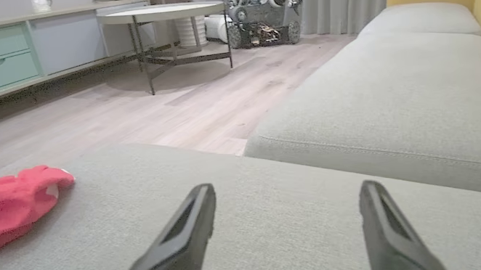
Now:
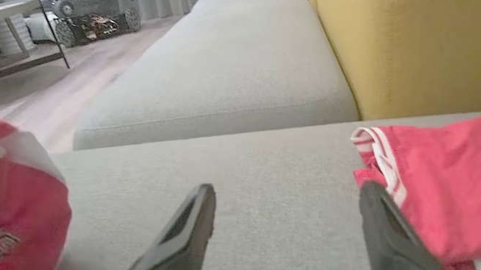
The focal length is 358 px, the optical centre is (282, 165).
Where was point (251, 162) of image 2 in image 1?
[463, 230]
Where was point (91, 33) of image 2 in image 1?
[256, 39]
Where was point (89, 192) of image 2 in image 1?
[285, 213]
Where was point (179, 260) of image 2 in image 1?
on the gripper
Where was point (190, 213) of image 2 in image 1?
on the gripper
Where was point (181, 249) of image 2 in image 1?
on the gripper
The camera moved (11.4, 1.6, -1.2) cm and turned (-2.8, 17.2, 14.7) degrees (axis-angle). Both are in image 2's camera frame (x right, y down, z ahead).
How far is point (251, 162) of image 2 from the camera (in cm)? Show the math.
In image 1: (463, 230)
Lens distortion: small
With the camera's turn undone = (463, 230) rotated by (2.8, -17.2, -14.7) degrees = (350, 177)
Shift in x = 350 - 251 = 99 px
Pixels from centre = 350 - 282 = 68 px
Depth = (focal length * move right - pixels from centre * move ahead) / shift = (358 * 11.4 - 68 * (-1.2)) / 99 = (4081.2 - (-81.6)) / 99 = 4162.8 / 99 = 42.0 cm
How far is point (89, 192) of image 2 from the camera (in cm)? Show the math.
In image 1: (285, 213)
Lens distortion: small
With the camera's turn undone = (285, 213) rotated by (2.8, -17.2, -14.7) degrees = (187, 209)
Shift in x = 187 - 89 = 98 px
Pixels from centre = 187 - 282 = -95 px
Depth = (focal length * move right - pixels from centre * move ahead) / shift = (358 * 11.4 - (-95) * (-1.2)) / 98 = (4081.2 - 114) / 98 = 3967.2 / 98 = 40.5 cm
